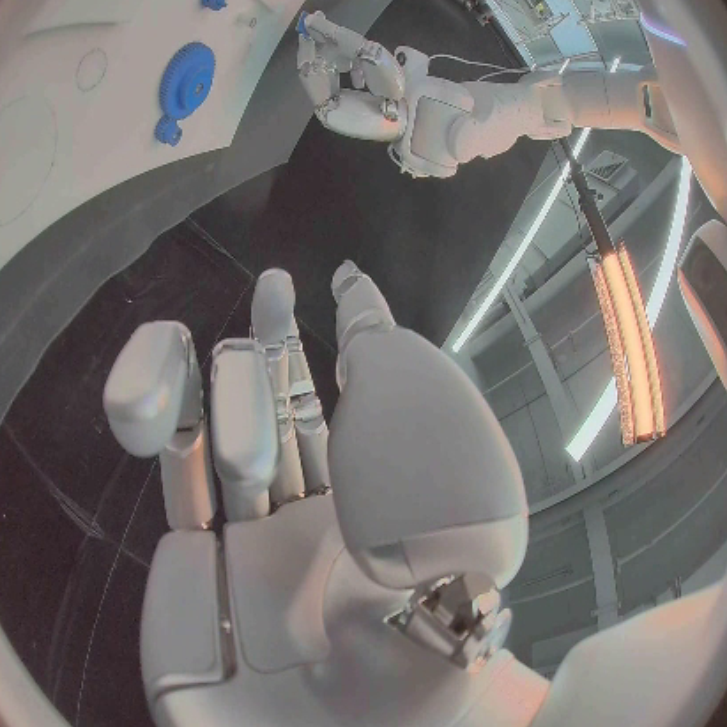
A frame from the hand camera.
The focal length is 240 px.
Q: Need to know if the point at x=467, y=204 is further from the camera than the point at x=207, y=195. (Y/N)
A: Y
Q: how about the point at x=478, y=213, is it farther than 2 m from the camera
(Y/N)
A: N
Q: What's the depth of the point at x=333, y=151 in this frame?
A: Close to 0.823 m.
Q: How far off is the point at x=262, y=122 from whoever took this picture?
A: The depth is 0.325 m.
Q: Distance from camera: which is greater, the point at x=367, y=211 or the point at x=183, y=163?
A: It's the point at x=367, y=211.
